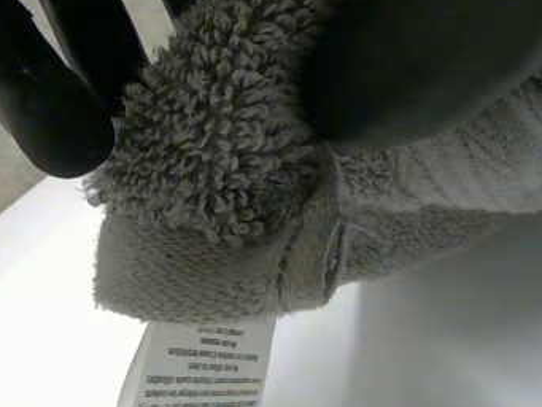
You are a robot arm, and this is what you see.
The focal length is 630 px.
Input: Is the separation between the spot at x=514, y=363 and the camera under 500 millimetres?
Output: yes
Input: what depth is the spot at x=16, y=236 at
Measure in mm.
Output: 608
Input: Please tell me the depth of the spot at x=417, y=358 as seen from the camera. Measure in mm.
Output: 263
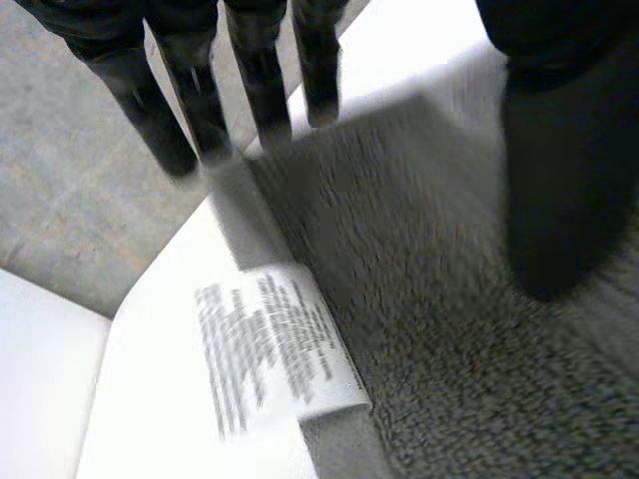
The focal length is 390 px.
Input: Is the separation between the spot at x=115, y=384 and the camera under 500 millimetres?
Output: yes
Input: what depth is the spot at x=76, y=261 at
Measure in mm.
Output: 501
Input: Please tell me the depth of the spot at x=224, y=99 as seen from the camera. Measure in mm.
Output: 484
